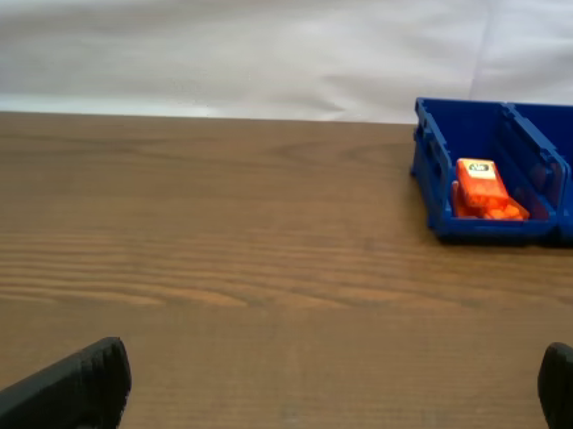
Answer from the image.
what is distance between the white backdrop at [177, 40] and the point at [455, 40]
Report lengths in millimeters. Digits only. 348
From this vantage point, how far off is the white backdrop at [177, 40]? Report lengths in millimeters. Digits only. 546
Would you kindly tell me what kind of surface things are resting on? They are resting on a brown surface with a wood grain.
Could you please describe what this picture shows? A wooden surface with blue plastic bins at the right, one of them holding a red-orange item with a pale label, in front of a white backdrop, with dark gripper tips at the lower corners.
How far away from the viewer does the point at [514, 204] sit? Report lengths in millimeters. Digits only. 358
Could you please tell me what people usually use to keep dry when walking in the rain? An umbrella or raincoat
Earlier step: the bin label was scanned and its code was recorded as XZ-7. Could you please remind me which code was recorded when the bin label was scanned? The recorded code was XZ-7.
